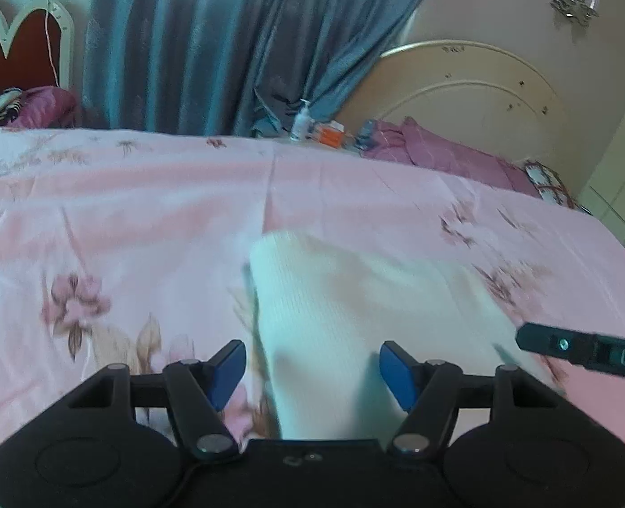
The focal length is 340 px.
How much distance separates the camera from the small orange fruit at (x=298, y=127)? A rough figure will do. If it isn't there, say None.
None
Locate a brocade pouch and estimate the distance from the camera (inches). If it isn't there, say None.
None
